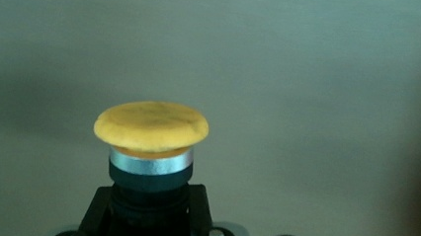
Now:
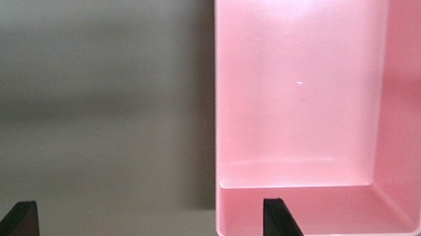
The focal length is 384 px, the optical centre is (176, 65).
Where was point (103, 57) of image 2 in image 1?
[307, 112]
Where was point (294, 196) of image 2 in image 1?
out of view
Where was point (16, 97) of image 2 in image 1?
hidden
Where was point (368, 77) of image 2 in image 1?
out of view
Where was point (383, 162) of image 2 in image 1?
out of view
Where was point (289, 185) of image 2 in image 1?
out of view
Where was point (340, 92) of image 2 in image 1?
out of view
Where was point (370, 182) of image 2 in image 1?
out of view
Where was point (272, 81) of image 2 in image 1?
out of view
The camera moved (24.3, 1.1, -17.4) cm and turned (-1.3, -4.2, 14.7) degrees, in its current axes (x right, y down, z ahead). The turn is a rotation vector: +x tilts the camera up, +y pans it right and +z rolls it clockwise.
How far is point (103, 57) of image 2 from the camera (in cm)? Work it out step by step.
Same point in image 1: (307, 112)
Lens distortion: small
Corrected for the turn = (307, 112) rotated by (1.3, 4.2, -14.7) degrees = (346, 65)
Disparity in x = 346 − 103 = 243 px
Pixels from centre = 346 − 176 = 170 px
Depth = (focal length × move right − pixels from centre × move ahead) ÷ disparity = (384 × 24.3 − 170 × (-17.4)) ÷ 243 = (9331.2 − (-2958)) ÷ 243 = 12289.2 ÷ 243 = 50.6 cm
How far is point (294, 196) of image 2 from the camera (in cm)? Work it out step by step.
Same point in image 1: out of view, so can't triangulate
Estimated depth ≈ 51.8 cm
